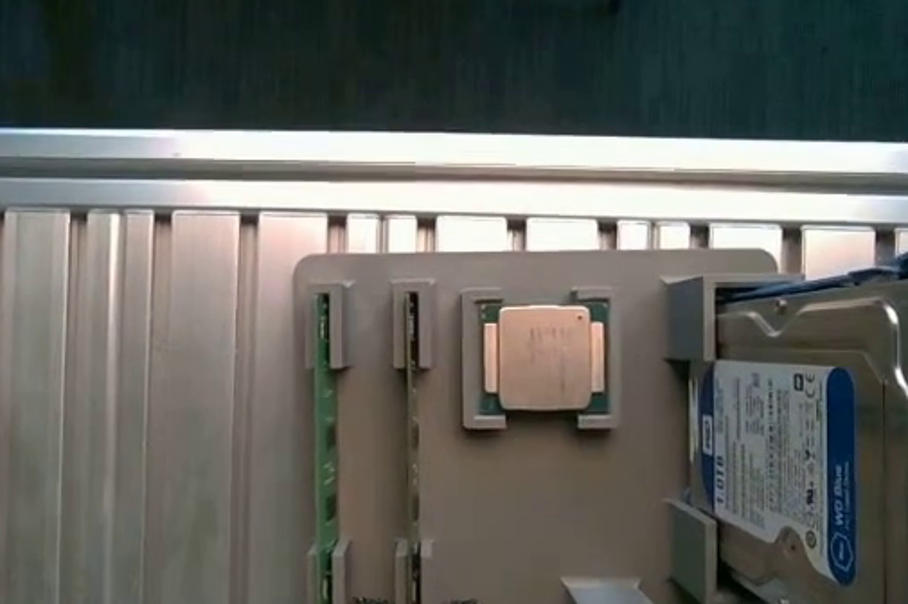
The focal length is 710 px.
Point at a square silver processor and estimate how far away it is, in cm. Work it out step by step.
Location: (543, 338)
Opposite edges: (543, 306), (543, 410)
Span in pixels = 410 - 306 = 104 px
Real span: about 4.3 cm
Depth = focal length * real span / span in pixels = 710 * 4.3 / 104 = 29.4 cm
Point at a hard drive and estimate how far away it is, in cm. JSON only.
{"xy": [820, 414], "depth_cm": 19.9}
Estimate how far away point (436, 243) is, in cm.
31.6
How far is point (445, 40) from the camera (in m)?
1.16
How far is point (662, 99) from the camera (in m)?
1.14
